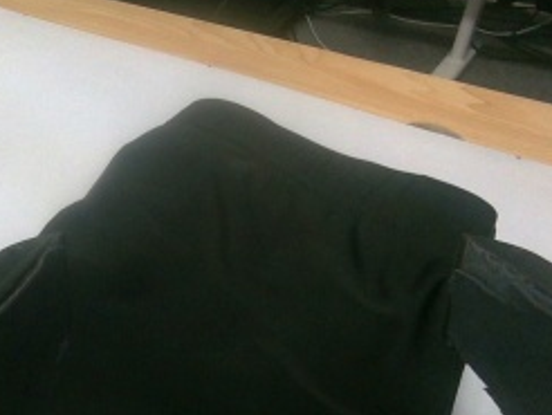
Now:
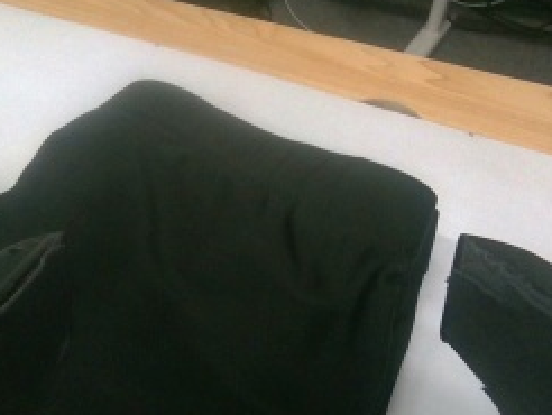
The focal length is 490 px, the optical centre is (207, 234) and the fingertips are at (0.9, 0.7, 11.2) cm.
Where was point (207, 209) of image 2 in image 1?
[274, 221]
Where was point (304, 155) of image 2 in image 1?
[367, 172]
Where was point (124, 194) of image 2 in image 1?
[194, 205]
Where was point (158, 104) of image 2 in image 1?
[224, 120]
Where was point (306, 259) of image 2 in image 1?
[371, 268]
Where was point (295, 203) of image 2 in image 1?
[359, 215]
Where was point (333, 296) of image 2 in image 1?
[399, 304]
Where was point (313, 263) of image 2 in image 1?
[378, 272]
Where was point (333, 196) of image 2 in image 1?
[396, 210]
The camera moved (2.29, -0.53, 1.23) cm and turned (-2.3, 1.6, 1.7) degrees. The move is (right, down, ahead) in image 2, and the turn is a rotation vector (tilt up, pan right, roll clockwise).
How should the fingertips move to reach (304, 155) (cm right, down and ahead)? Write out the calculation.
In image 1: (367, 172)
Lens distortion: small
Without the rotation = (367, 172) rotated by (2.3, -1.6, -1.7) degrees = (351, 148)
Shift in x = 351 - 304 = 47 px
Pixels from centre = 351 - 207 = 144 px
Depth = (focal length * move right - pixels from centre * move ahead) / shift = (490 * 2.29 - 144 * 1.23) / 47 = (1122.1 - 177.12) / 47 = 944.98 / 47 = 20.1 cm
Right of the camera = (x - centre x) * depth / focal length = (304 - 207) * 20.1 / 490 = 4.0 cm
Down from the camera = (y - centre y) * depth / focal length = (155 - 234) * 20.1 / 490 = -3.2 cm
From the fingertips = (right, down, depth) - fingertips = (4.0, -3.2, 20.1) - (0.9, 0.7, 11.2) = (3.1, -3.9, 8.9) cm
Would the fingertips close on that exact spot? no
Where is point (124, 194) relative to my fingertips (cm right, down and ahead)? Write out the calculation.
In image 1: (194, 205)
Lens distortion: small
Without the rotation = (194, 205) rotated by (2.3, -1.6, -1.7) degrees = (179, 186)
Shift in x = 179 - 124 = 55 px
Pixels from centre = 179 - 207 = -28 px
Depth = (focal length * move right - pixels from centre * move ahead) / shift = (490 * 2.29 - (-28) * 1.23) / 55 = (1122.1 - (-34.44)) / 55 = 1156.54 / 55 = 21.0 cm
Right of the camera = (x - centre x) * depth / focal length = (124 - 207) * 21.0 / 490 = -3.6 cm
Down from the camera = (y - centre y) * depth / focal length = (194 - 234) * 21.0 / 490 = -1.7 cm
From the fingertips = (right, down, depth) - fingertips = (-3.6, -1.7, 21.0) - (0.9, 0.7, 11.2) = (-4.5, -2.4, 9.8) cm
Would the fingertips close on that exact spot? no
